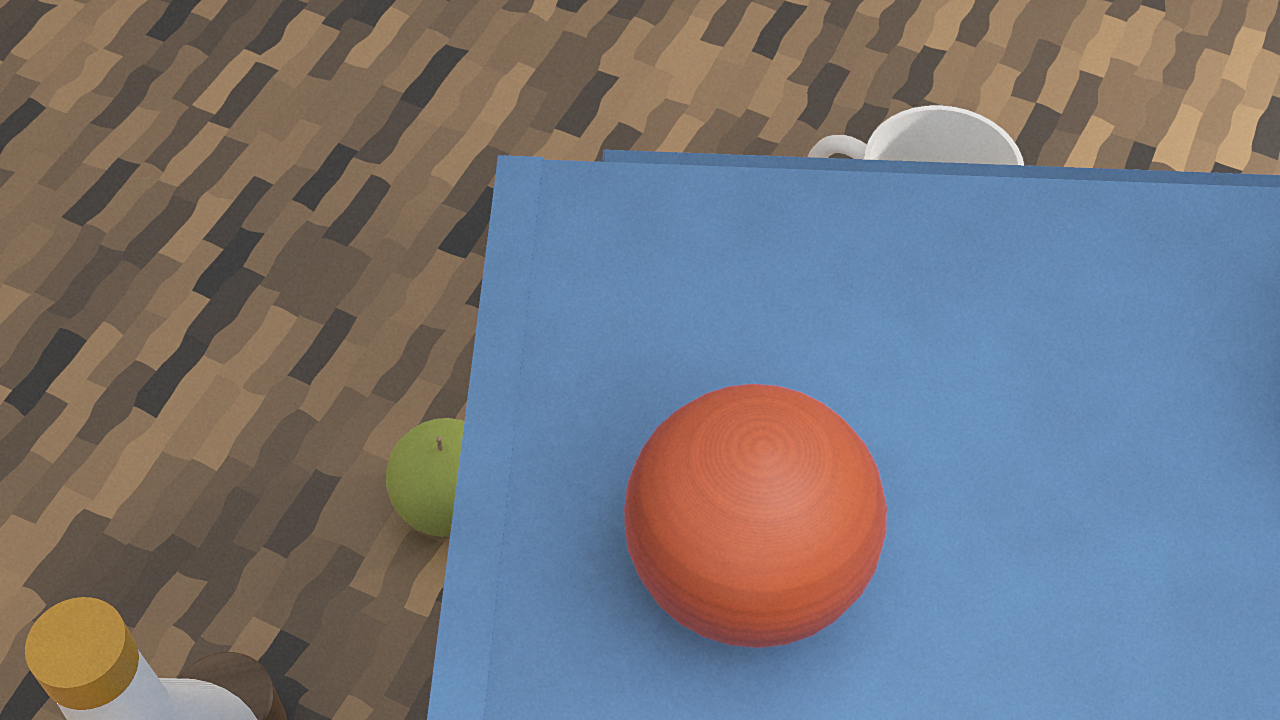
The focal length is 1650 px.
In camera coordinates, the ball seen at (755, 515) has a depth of 33.1 cm.
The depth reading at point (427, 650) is 82.8 cm.
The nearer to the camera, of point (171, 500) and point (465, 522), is point (465, 522).
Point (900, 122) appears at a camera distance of 88.6 cm.
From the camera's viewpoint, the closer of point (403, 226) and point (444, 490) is point (444, 490).
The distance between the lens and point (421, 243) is 97.4 cm.
